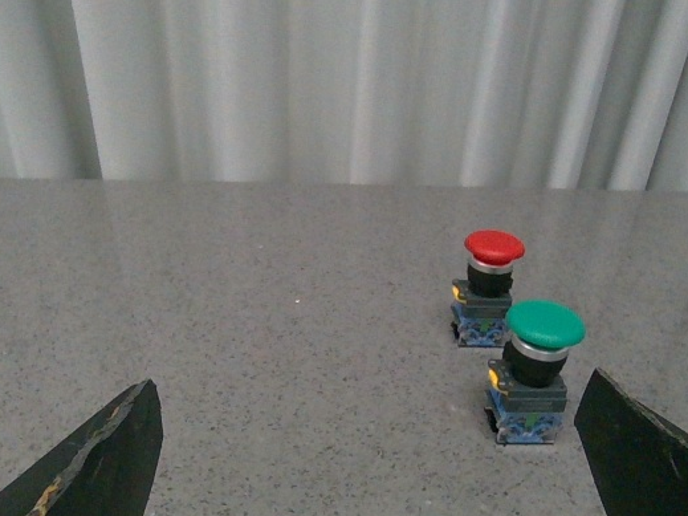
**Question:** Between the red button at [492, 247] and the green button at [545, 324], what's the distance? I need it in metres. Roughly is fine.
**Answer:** 0.09

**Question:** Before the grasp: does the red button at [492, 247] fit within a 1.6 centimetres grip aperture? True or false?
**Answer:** false

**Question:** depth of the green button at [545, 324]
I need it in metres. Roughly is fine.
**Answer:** 0.26

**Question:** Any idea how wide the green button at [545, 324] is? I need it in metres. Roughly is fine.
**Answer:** 0.03

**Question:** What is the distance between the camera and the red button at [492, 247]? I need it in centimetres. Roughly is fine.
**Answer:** 34

